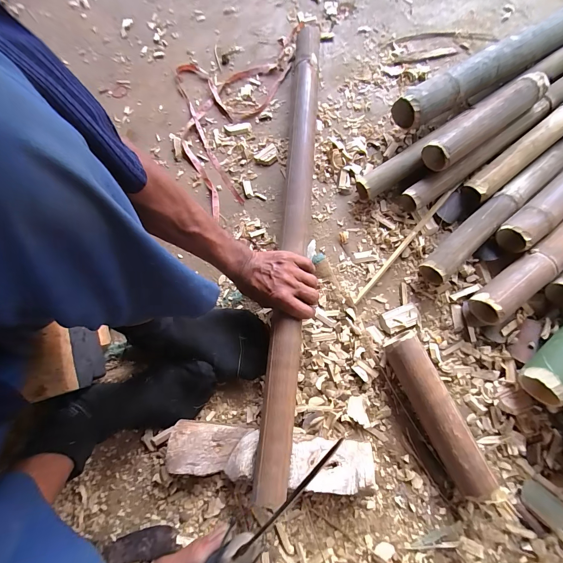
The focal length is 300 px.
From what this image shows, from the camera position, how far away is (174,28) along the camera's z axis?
671mm

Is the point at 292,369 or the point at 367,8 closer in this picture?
the point at 292,369

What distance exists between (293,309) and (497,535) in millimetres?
459

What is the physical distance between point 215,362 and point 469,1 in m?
0.97

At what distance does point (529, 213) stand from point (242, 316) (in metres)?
0.52

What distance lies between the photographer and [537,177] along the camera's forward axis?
518 millimetres

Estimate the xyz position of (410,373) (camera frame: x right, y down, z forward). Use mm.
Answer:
(198, 140, 454)

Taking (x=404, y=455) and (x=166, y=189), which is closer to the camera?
(x=166, y=189)

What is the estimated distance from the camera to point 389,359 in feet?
1.57

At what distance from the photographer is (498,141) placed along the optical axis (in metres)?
0.54

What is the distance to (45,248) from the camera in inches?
5.79

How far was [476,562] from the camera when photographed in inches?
17.25

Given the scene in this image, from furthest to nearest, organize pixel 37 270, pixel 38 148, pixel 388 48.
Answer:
1. pixel 388 48
2. pixel 37 270
3. pixel 38 148

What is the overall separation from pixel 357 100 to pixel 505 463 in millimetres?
716

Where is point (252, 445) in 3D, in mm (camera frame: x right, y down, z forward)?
(-42, 241, 447)

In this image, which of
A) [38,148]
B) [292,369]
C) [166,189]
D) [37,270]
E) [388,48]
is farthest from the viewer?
[388,48]

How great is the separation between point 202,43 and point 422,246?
0.65 m

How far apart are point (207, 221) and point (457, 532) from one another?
1.894 feet

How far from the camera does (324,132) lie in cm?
61.6

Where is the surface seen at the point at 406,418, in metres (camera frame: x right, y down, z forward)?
(0.207, 0.226, 0.492)

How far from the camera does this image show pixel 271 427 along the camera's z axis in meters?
0.41

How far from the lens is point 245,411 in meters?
0.50

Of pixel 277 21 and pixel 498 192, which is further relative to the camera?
pixel 277 21
